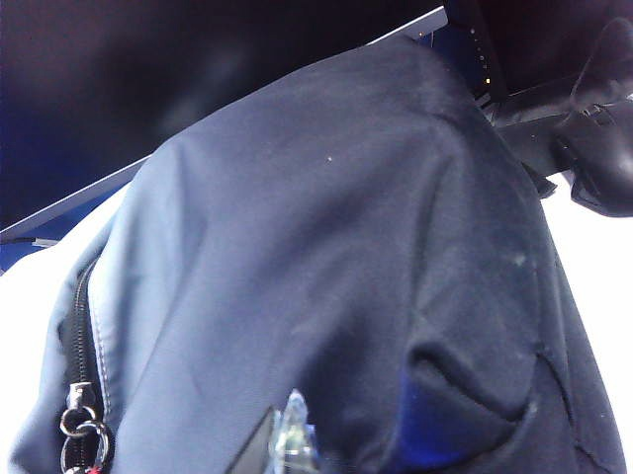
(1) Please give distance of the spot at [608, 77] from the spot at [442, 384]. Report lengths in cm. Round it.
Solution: About 37 cm.
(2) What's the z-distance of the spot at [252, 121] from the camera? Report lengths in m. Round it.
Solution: About 0.21 m.
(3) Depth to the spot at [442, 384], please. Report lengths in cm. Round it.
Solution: About 11 cm.
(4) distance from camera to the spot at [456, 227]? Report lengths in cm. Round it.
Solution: About 12 cm.
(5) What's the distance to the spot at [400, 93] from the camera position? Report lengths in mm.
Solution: About 186 mm.
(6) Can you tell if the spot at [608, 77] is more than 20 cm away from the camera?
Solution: Yes.
